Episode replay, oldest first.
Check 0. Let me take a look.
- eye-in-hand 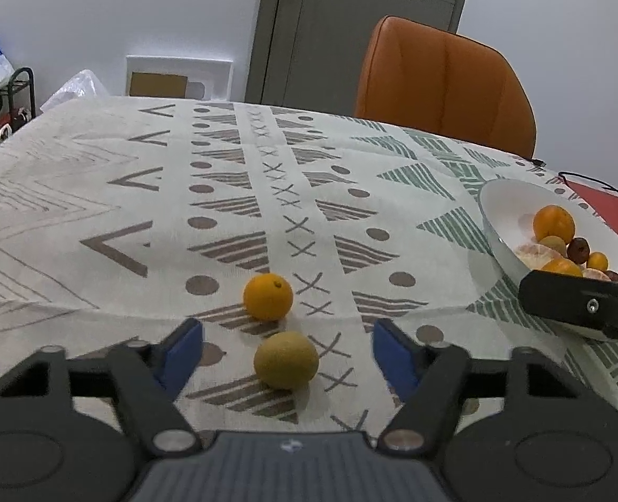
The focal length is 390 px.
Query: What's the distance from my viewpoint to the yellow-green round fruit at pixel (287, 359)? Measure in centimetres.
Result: 16.2 cm
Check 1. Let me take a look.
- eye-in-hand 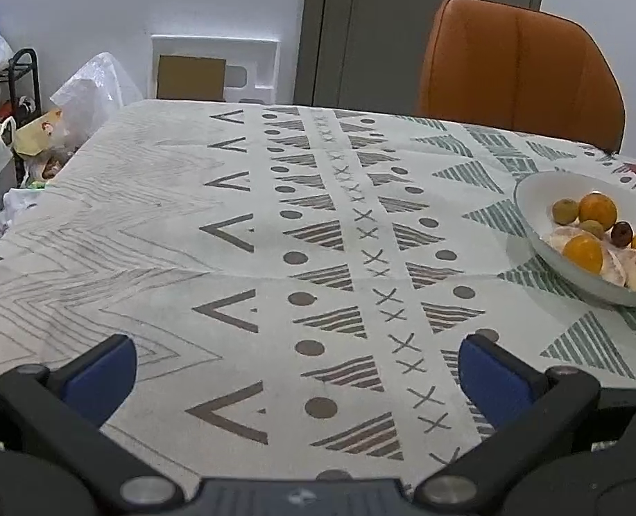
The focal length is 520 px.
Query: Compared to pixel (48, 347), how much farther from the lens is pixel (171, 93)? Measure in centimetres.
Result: 146.5 cm
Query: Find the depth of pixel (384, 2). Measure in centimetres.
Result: 167.1 cm
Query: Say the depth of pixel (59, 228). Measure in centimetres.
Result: 38.3 cm
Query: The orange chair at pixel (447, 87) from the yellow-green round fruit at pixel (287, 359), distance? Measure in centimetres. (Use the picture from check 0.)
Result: 80.1 cm
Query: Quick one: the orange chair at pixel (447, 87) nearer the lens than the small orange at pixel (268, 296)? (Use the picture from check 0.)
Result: no
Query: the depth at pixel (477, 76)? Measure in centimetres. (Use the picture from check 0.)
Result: 76.9 cm
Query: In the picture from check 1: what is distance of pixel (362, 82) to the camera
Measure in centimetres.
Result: 184.7 cm
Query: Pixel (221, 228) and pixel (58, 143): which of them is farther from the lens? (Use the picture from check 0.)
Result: pixel (58, 143)
